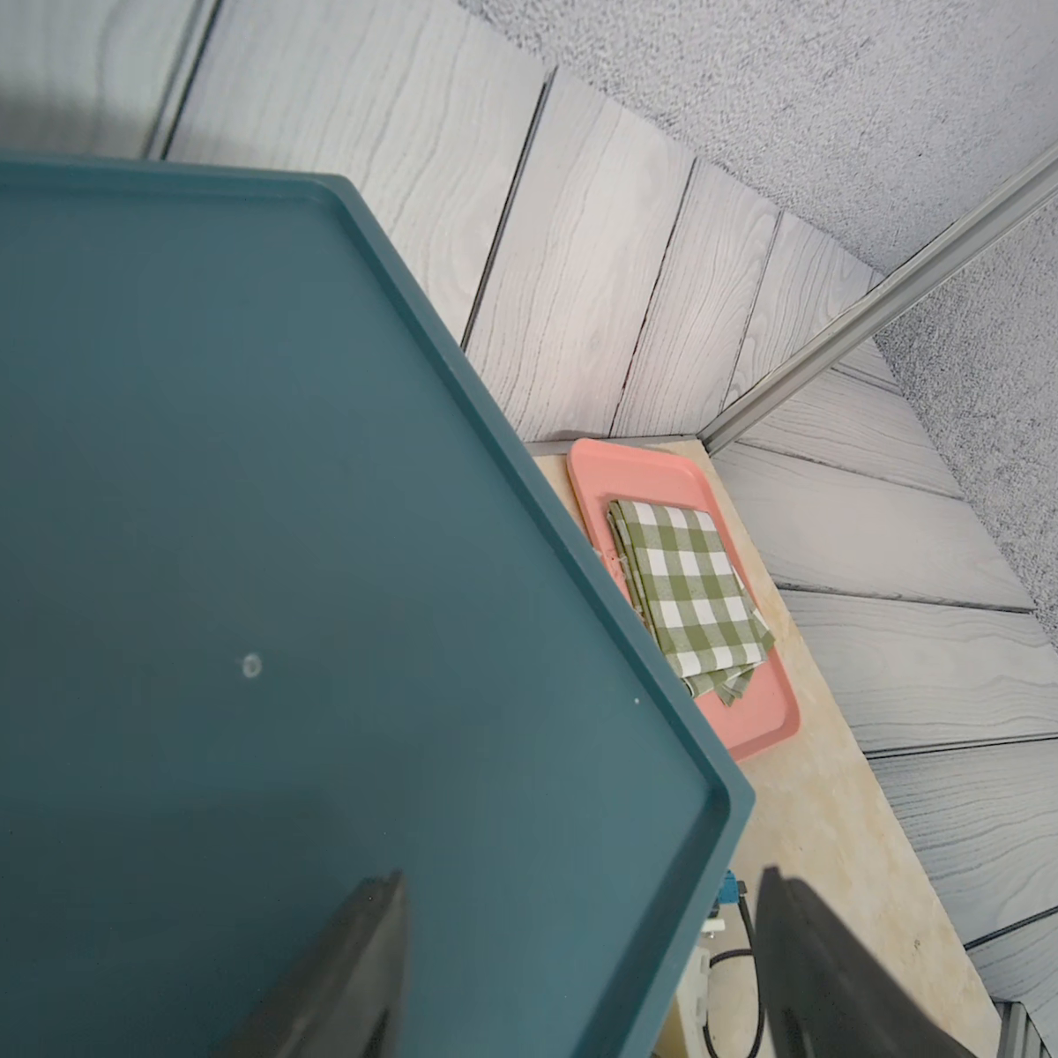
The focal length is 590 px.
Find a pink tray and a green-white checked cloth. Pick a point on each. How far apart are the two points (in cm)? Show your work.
Pink tray: at (613, 472), depth ≈ 57.3 cm
Green-white checked cloth: at (689, 597), depth ≈ 55.3 cm
Difference across the image ≈ 13.2 cm
Depth difference = 57.3 - 55.3 = 2.0 cm
Total distance = √(difference across the image² + depth difference²) = √(13.2² + 2.0²) = 13.4 cm
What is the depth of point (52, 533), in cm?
10.6
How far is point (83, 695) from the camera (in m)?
0.09
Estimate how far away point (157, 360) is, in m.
0.13
